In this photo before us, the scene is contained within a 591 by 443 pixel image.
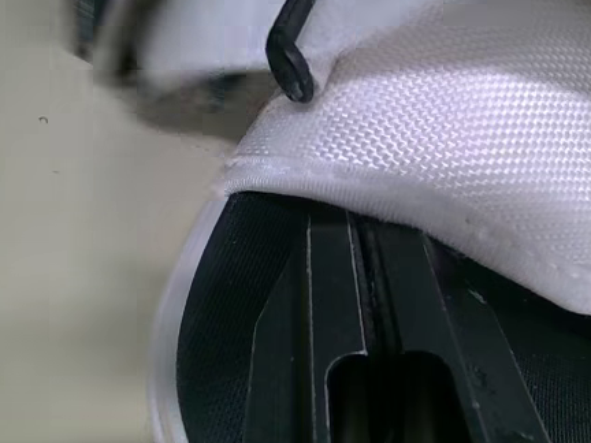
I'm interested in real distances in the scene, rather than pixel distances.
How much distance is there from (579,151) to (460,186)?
2.5 cm

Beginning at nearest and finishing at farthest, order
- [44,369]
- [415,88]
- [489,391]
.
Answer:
[489,391], [415,88], [44,369]

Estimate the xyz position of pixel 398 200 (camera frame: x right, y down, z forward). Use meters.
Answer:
(0.015, -0.003, 0.078)

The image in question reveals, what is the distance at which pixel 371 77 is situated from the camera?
0.083m

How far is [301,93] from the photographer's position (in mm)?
85

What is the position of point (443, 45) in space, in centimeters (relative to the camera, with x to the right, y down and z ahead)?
(2.4, -2.8, 8.3)

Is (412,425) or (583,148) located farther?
(583,148)

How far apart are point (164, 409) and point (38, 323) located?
38 millimetres

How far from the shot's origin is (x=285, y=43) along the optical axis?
0.273 feet

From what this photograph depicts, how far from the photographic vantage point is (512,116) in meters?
0.083

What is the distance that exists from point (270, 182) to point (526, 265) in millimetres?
43

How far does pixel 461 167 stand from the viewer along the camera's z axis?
0.259 ft

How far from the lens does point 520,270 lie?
0.275ft

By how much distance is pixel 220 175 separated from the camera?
98 millimetres

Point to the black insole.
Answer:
(218, 317)

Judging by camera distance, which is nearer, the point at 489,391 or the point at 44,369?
the point at 489,391

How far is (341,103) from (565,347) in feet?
0.207

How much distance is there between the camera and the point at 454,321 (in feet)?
0.213
